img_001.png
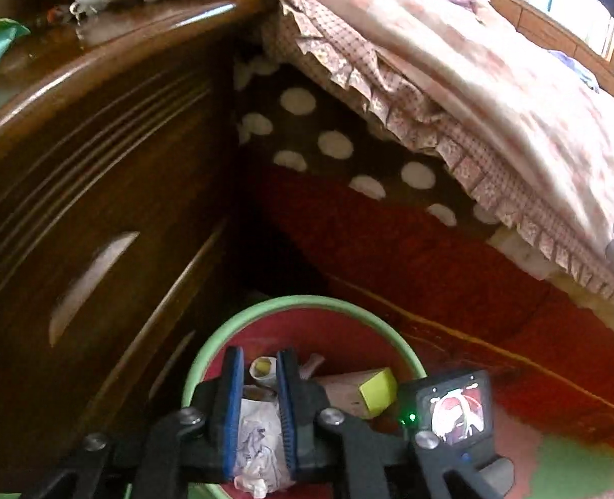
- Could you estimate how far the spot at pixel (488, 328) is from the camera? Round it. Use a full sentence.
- The spot at pixel (488, 328) is at a depth of 36cm.
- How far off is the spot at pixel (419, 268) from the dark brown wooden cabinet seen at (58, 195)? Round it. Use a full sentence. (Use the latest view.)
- The segment joining the dark brown wooden cabinet seen at (58, 195) and the spot at pixel (419, 268) has a length of 34cm.
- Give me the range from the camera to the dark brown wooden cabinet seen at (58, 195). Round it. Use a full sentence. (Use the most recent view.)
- The camera is separated from the dark brown wooden cabinet seen at (58, 195) by 12cm.
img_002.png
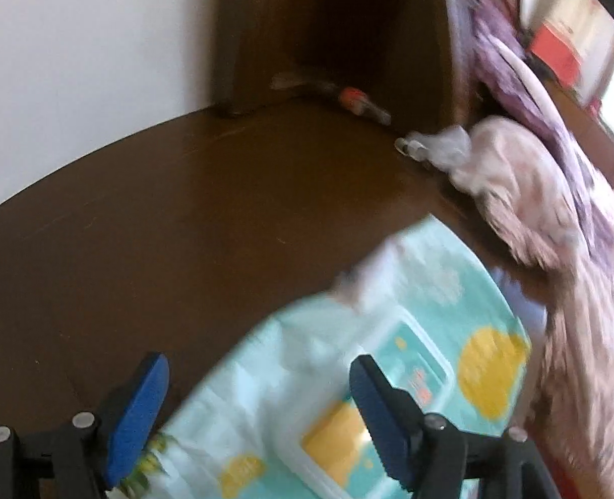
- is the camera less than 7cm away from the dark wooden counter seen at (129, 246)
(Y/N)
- N.
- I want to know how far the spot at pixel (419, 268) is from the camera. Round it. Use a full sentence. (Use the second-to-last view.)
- Seen from the camera, the spot at pixel (419, 268) lies at a depth of 34cm.
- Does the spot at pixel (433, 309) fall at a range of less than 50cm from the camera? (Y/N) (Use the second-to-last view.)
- Y.
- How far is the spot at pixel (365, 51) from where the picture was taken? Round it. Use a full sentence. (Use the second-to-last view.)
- The distance between the camera and the spot at pixel (365, 51) comes out to 19cm.
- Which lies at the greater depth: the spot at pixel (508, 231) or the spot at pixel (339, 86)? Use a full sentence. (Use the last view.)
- Of the pair the spot at pixel (508, 231) and the spot at pixel (339, 86), the one farther out is the spot at pixel (339, 86).
